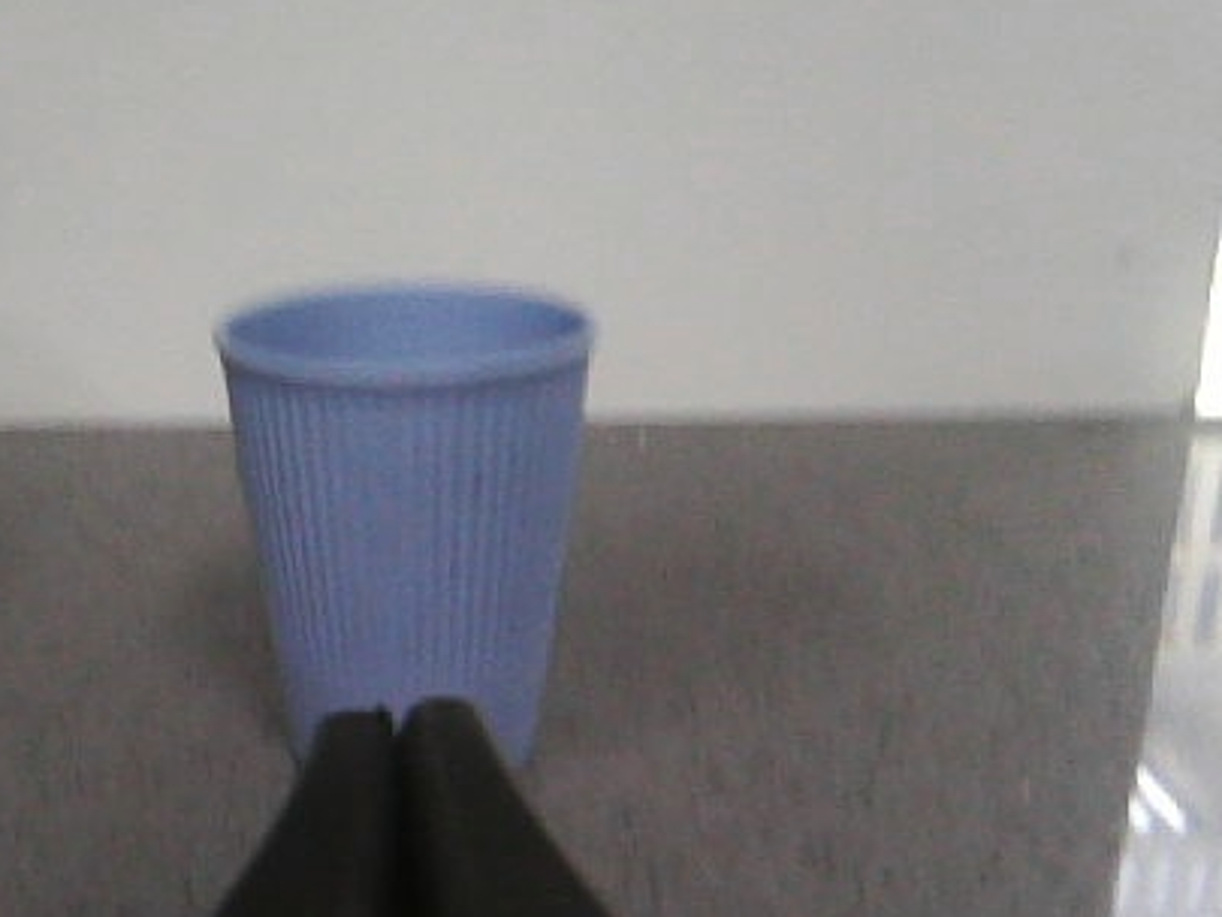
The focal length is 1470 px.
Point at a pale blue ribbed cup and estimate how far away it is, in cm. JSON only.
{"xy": [405, 414], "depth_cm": 27.2}
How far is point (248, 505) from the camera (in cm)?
31.7
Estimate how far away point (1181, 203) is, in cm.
57.6
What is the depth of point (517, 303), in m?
0.338
